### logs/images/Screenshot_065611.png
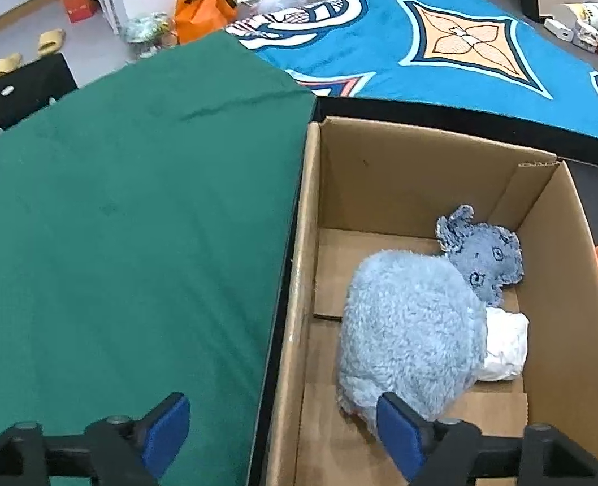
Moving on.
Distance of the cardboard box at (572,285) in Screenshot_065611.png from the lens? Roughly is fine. Approx. 19 cm
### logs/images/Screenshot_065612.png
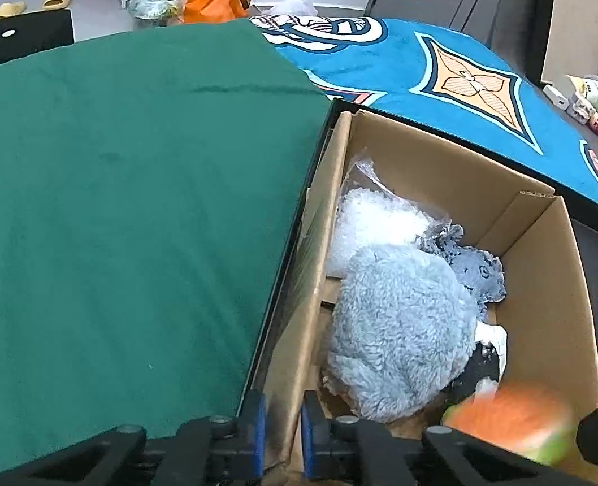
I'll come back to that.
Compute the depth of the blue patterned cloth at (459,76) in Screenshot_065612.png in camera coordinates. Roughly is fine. Approx. 53 cm
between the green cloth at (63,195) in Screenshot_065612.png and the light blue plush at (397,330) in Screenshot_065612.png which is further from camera The green cloth
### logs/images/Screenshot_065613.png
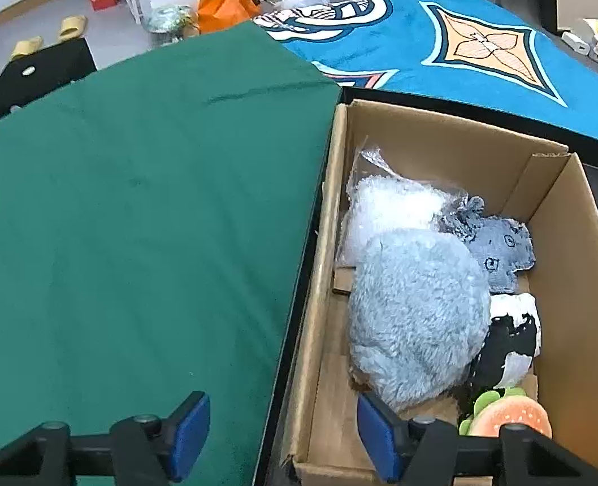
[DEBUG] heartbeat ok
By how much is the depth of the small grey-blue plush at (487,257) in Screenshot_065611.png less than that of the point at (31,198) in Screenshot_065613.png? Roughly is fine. 10 cm
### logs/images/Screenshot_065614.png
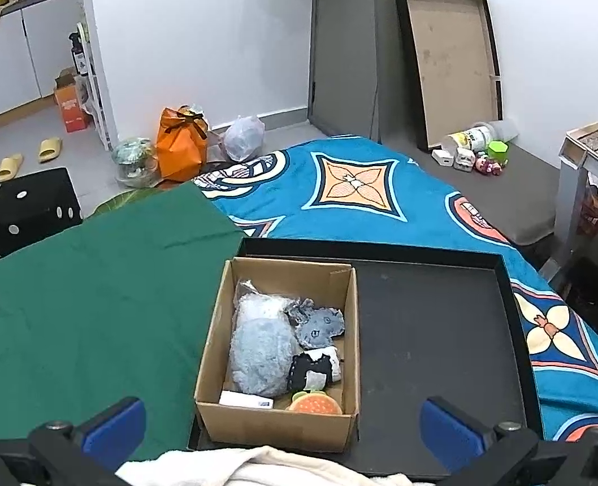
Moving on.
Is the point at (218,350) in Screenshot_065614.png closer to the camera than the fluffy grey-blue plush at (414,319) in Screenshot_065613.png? No
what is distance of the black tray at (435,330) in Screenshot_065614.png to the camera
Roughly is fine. Approx. 55 cm
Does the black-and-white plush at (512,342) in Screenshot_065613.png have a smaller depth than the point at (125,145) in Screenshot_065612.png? Yes
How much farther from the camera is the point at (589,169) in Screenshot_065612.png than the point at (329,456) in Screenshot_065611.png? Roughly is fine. 26 cm
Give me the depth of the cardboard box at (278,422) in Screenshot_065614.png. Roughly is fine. Approx. 37 cm
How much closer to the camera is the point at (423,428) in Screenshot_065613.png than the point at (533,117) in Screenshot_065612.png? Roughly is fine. 42 cm
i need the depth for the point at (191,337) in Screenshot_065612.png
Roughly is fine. Approx. 25 cm
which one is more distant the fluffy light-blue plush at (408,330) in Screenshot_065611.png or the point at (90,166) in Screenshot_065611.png The point at (90,166) in Screenshot_065611.png
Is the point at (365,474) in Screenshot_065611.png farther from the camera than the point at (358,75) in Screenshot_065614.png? No
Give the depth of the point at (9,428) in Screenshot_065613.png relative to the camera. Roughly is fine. Approx. 23 cm
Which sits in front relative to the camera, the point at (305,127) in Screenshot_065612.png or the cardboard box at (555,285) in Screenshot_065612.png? The cardboard box at (555,285) in Screenshot_065612.png
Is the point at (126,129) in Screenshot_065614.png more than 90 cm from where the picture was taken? Yes
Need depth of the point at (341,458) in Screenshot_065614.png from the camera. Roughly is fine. Approx. 42 cm
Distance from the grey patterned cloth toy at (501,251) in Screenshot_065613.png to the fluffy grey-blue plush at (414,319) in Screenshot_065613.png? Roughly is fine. Approx. 12 cm
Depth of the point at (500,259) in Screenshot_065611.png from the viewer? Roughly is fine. Approx. 26 cm
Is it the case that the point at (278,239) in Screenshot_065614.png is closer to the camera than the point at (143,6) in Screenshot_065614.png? Yes
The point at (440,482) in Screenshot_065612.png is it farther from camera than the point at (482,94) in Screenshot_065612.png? No
